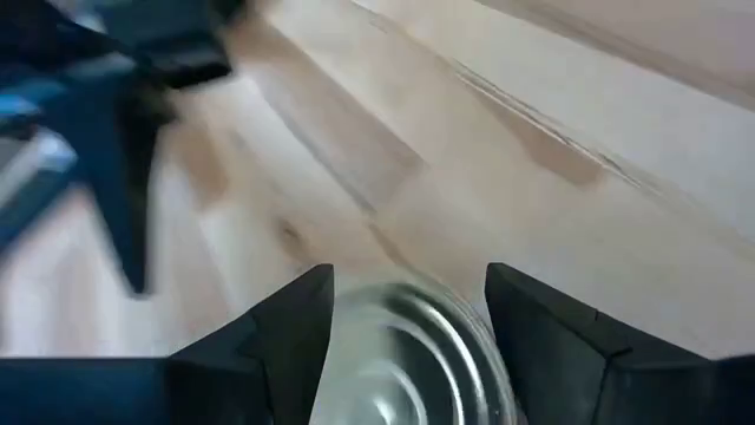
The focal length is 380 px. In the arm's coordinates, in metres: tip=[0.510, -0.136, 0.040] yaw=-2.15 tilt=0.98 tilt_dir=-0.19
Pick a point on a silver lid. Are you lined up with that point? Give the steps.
Silver lid: at (407, 355)
Going straight down, the gripper lands at: (470, 322)
Offset right in the image: about -0.027 m
Offset up in the image: about -0.009 m
Image right, in the arm's axes = (cos(yaw), sin(yaw)) = (cos(-2.15), sin(-2.15)) = (-0.547, -0.837)
Image up, in the arm's axes = (-sin(yaw), cos(yaw)) = (0.837, -0.547)
Move = offset right * image right + offset up * image up = -0.027 * (-0.547, -0.837) + (-0.009) * (0.837, -0.547) = (0.007, 0.028) m
New position = tip + move = (0.510, -0.136) + (0.007, 0.028) = (0.517, -0.108) m
Length of the move = sqrt(0.007^2 + 0.028^2) = 0.029 m
Lined up (within 0.02 m)? 0.029 >= 0.02, so no
